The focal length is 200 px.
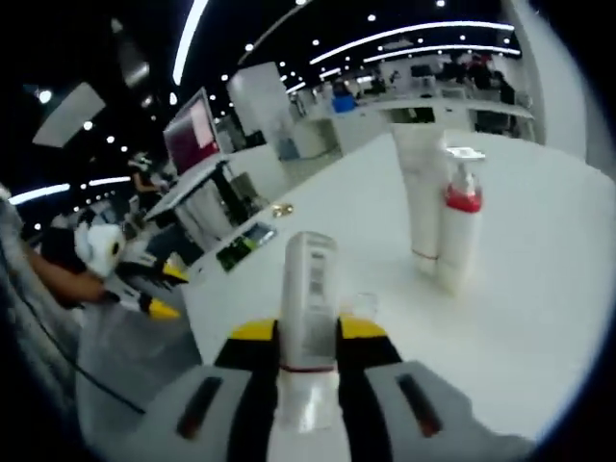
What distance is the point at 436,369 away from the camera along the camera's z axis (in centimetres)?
13.4

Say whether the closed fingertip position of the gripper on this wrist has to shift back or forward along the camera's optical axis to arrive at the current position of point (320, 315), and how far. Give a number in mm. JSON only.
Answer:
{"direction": "back", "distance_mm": 29}

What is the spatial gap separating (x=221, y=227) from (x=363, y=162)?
4.991 feet

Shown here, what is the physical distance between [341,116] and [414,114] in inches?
48.13

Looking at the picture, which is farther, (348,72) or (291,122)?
(348,72)

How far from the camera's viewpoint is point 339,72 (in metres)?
4.56

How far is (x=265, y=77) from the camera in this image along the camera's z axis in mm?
3639

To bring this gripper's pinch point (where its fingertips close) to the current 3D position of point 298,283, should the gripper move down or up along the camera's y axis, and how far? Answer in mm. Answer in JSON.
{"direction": "up", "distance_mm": 27}

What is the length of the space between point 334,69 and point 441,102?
428.7cm

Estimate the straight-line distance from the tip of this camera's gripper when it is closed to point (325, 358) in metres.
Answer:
0.04

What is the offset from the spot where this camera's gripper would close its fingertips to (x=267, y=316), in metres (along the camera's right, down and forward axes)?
(-0.073, 0.074, 0.148)

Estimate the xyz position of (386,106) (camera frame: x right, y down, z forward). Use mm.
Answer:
(1044, -1647, 2186)

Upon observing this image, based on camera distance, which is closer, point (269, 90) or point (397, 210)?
point (397, 210)

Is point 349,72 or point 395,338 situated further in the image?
point 349,72

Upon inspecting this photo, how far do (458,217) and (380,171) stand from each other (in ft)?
1.41

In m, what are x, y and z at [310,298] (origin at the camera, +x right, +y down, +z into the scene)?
(0.001, 0.036, 0.099)

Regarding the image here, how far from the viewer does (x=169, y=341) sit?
250 millimetres

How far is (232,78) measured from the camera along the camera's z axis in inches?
138.02

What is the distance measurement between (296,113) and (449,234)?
395.6cm

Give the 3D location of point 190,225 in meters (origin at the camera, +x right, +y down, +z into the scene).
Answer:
(-1.075, -0.032, 1.606)

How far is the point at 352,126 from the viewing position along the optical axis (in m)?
2.53

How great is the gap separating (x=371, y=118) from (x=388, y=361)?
9.022 feet

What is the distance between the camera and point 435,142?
0.455ft

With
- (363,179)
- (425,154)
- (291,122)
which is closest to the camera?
(425,154)

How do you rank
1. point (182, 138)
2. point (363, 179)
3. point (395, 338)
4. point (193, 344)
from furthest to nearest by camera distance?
point (182, 138) > point (363, 179) > point (193, 344) > point (395, 338)

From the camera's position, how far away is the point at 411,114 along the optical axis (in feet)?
8.24

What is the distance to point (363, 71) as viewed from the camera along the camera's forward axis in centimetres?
442.8
